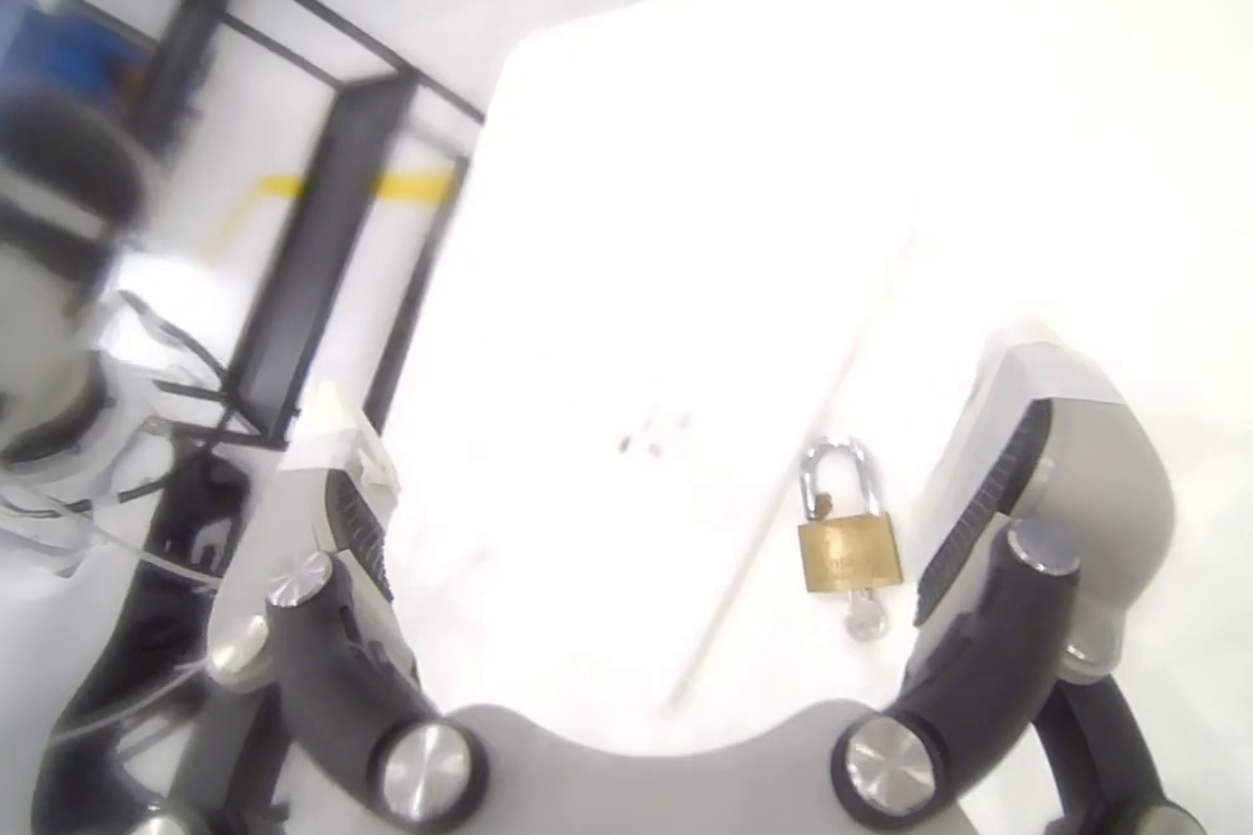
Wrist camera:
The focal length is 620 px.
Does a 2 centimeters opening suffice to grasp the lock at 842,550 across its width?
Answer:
No
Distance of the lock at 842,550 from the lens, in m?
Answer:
About 0.285 meters
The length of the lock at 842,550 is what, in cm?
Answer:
About 7.5 centimeters
